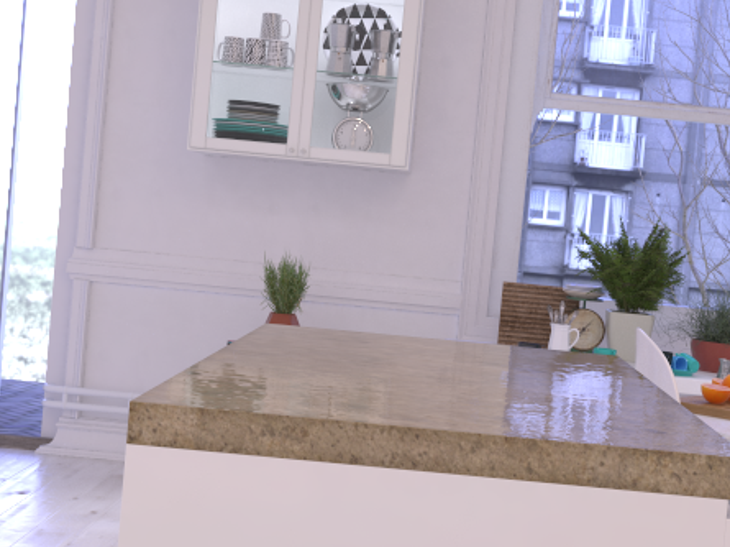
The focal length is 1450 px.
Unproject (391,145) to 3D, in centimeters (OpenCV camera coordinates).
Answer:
(10, -47, 537)

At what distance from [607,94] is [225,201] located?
1598mm

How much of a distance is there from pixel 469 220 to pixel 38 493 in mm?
1940

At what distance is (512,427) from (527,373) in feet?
2.01

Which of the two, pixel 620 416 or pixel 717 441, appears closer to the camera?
pixel 717 441

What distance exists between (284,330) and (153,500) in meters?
1.04

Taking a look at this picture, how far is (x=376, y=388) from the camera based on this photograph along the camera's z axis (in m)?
1.83

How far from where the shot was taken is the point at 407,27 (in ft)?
17.6

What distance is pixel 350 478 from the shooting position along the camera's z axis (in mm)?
1523

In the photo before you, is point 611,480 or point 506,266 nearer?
point 611,480

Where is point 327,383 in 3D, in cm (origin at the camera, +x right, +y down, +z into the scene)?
(-5, 14, 184)

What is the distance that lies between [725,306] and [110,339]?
2.41 m

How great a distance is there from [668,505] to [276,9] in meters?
4.11

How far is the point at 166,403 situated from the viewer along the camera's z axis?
1.54 meters

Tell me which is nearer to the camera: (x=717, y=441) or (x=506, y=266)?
(x=717, y=441)

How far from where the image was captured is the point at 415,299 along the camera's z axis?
227 inches

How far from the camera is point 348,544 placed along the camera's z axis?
1526 millimetres

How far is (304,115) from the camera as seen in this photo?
5386 millimetres

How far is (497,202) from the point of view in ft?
19.0

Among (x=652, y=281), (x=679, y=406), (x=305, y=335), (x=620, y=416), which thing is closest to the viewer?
(x=620, y=416)

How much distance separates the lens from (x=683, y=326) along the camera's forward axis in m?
5.21

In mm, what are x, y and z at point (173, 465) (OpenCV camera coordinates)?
(-200, 201, 1533)

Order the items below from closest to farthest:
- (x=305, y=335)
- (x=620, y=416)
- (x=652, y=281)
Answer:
1. (x=620, y=416)
2. (x=305, y=335)
3. (x=652, y=281)
